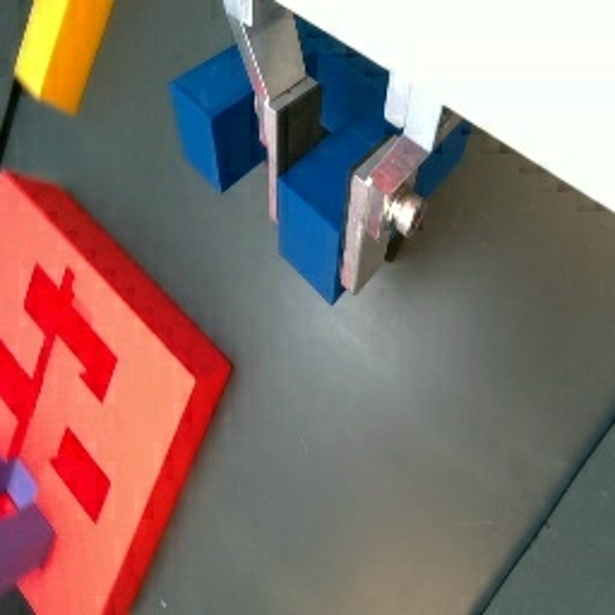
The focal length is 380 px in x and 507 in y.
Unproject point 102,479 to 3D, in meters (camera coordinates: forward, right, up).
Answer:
(0.329, -0.174, -0.112)

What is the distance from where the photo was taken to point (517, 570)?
235mm

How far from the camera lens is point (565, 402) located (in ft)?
0.755

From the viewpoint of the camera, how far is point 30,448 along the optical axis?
334mm

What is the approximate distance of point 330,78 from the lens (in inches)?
7.81

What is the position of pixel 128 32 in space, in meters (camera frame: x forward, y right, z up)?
(0.334, -0.154, 0.187)

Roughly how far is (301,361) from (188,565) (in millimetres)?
179

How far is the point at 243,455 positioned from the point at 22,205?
0.791 ft

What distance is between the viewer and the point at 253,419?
0.305 m

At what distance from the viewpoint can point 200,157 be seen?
0.186 meters

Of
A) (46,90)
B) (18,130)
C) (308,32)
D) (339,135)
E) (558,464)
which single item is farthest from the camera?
(18,130)

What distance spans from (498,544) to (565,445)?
6.4 cm

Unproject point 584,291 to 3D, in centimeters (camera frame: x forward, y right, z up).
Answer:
(22.5, 17.2, 0.8)

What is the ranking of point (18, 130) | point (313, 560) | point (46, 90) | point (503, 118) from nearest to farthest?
point (503, 118) < point (313, 560) < point (46, 90) < point (18, 130)

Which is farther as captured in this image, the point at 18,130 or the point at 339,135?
the point at 18,130

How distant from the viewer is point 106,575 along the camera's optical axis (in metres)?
0.295

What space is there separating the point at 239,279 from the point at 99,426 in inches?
5.44

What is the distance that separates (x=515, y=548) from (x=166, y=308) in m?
0.285

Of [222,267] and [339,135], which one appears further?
[222,267]

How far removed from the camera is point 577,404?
22.8 cm

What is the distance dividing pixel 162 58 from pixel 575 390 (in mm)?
363

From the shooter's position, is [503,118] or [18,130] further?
[18,130]

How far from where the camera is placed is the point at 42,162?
37.7 cm
